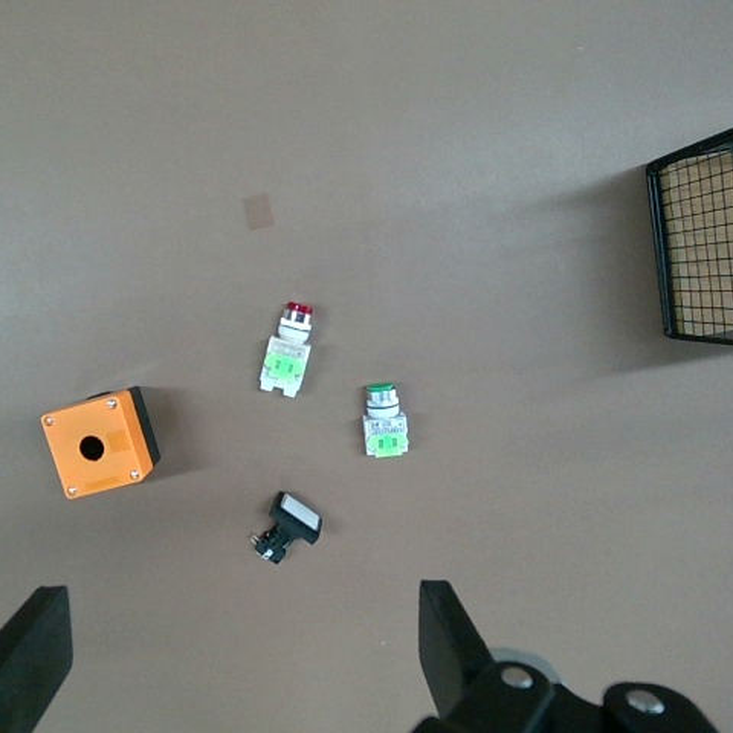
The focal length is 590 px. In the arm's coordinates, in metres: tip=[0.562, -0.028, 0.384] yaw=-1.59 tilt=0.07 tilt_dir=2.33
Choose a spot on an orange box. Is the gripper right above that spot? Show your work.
Orange box: pixel (103, 443)
Going straight down, the gripper lands at: (295, 386)
Gap right in the picture ~ -0.166 m
Gap up in the picture ~ -0.043 m
Picture right, in the arm's axes = (cos(yaw), sin(yaw)) = (cos(-1.59), sin(-1.59)) = (-0.019, -1.000)
Picture up, in the arm's axes = (-sin(yaw), cos(yaw)) = (1.000, -0.019)
Move = gap right * picture right + gap up * picture up = -0.166 * (-0.019, -1.000) + (-0.043) * (1.000, -0.019) = (-0.040, 0.167) m
Target = tip + move = (0.562, -0.028) + (-0.040, 0.167) = (0.522, 0.139) m
Distance to move = sqrt((-0.040)**2 + 0.167**2) = 0.172 m
Lined up (within 0.02 m)? 0.172 >= 0.02, so no
